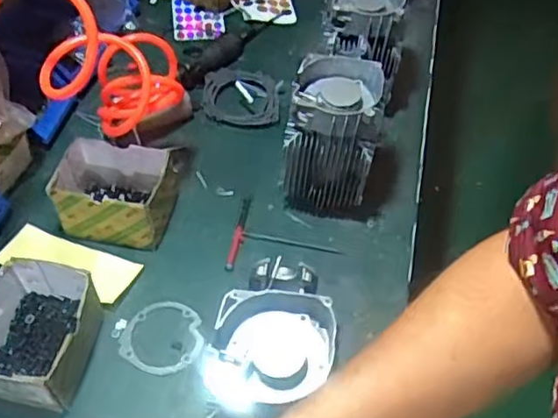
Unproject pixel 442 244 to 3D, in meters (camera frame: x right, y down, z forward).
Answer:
(0.616, 0.136, 2.290)

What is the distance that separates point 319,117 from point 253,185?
203mm

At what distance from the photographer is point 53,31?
94.2 cm

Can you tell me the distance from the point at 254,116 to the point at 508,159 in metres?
1.453

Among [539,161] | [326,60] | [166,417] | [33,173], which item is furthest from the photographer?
[539,161]

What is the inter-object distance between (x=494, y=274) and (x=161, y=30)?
2.973 ft

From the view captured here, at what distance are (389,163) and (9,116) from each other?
0.558 metres

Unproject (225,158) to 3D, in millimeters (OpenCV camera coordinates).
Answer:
(-85, -80, 957)

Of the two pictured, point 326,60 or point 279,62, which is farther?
point 279,62

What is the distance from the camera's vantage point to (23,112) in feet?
2.699

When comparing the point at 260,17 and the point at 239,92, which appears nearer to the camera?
the point at 239,92

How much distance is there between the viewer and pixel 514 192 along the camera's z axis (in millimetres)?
2189

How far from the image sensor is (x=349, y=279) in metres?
0.854

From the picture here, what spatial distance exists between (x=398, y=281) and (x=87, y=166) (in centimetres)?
48.0

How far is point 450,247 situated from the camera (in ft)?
7.558

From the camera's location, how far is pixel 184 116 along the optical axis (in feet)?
3.188

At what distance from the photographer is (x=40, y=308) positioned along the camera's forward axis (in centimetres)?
76.1

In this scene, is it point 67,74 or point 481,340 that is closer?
point 481,340

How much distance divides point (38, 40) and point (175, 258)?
41.4cm

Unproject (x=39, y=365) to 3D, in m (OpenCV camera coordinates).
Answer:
(-0.287, 0.188, 0.721)

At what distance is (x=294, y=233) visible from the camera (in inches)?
34.75

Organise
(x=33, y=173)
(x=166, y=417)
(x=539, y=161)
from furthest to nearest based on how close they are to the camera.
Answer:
(x=539, y=161) > (x=33, y=173) > (x=166, y=417)

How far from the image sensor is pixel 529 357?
0.382 m
